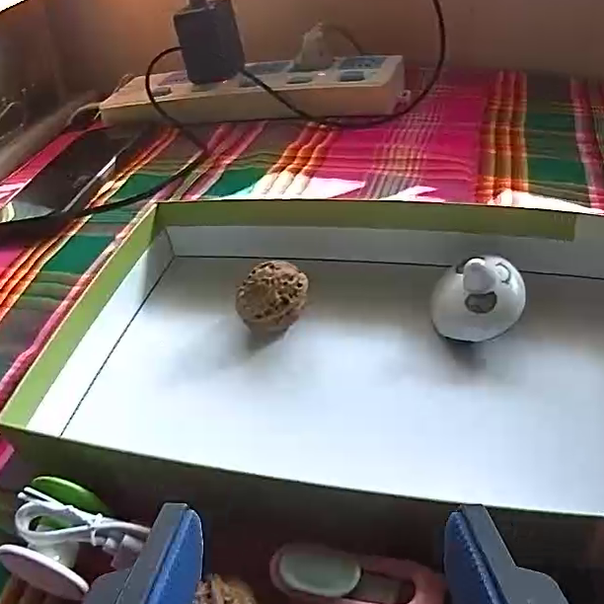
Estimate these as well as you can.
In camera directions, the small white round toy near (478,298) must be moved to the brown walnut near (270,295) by 8.2 centimetres left, 0.2 centimetres up and 1.3 centimetres forward.
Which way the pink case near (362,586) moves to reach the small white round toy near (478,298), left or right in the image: right.
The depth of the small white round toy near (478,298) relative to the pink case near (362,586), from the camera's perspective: farther.
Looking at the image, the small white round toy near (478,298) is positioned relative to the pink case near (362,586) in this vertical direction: up.
